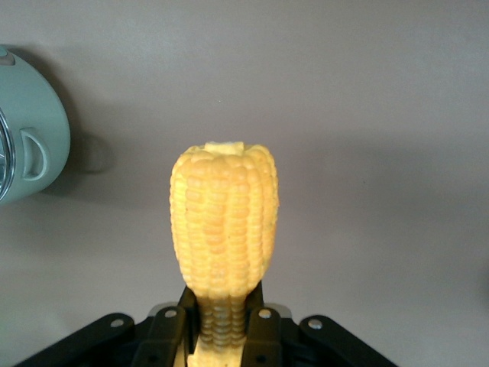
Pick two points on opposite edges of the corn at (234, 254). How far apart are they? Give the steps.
Real size: about 4.2 cm
Edge pixels: (176, 254), (271, 254)
Apparent size = 271 - 176 = 95 px
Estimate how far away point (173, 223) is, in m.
0.126
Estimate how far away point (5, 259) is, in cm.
61.3
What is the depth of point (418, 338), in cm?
58.8
